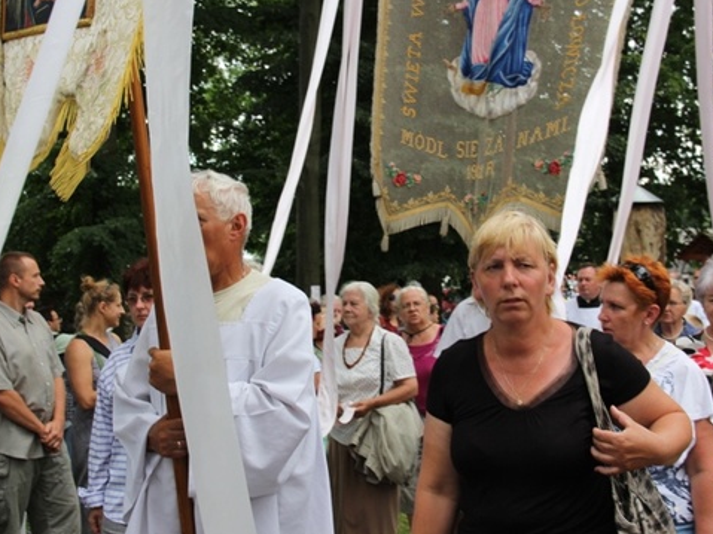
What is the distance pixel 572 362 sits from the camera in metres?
3.17

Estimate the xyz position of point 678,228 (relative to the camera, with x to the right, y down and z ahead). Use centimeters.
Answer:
(665, -80, 2460)

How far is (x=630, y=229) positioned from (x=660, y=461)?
13152 mm

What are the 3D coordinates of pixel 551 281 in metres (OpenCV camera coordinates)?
(0.54, 0.04, 3.29)

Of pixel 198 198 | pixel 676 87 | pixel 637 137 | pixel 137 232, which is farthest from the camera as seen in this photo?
pixel 676 87

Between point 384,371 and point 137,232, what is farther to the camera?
point 137,232

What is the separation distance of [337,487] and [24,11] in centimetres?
467

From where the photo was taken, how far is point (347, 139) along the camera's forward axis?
6631 millimetres

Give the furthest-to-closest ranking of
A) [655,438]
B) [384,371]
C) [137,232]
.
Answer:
[137,232] > [384,371] > [655,438]

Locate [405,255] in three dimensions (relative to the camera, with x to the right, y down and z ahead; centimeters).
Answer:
(80, -19, 1923)

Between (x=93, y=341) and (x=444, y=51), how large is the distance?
2.70 meters

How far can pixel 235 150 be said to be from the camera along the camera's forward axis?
2164 centimetres

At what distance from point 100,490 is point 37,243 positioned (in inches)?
564

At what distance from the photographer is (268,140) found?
70.1 feet

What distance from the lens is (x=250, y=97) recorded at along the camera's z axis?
20.6m

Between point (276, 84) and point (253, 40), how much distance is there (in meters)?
0.81

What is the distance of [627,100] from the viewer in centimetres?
2036

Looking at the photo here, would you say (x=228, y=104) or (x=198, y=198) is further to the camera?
(x=228, y=104)

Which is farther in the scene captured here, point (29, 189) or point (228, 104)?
point (228, 104)

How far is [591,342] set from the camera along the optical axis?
3165mm

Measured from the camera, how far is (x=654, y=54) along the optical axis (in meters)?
5.86

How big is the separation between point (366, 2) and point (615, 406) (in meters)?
15.9

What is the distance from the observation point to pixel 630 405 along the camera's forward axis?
313 centimetres
